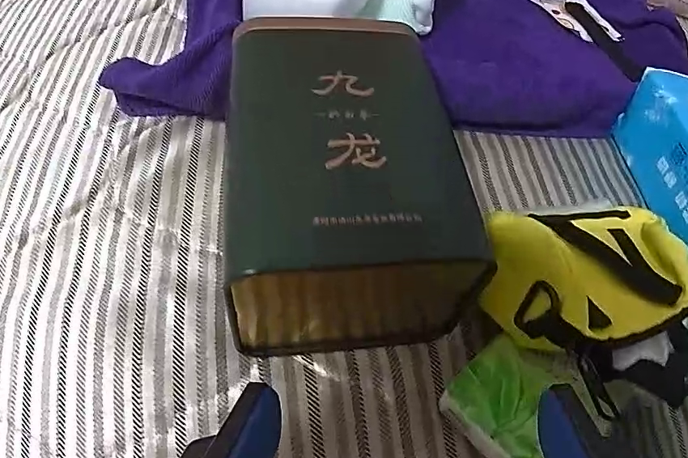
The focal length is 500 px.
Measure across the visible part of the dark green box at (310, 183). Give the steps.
Real size ~ 7.5 cm
Endpoints: (224, 189), (465, 173)
Size in pixels = sqrt((465 - 224)**2 + (189 - 173)**2) = 242 px
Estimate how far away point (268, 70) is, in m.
0.163
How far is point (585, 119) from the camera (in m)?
0.273
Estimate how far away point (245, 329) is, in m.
0.153
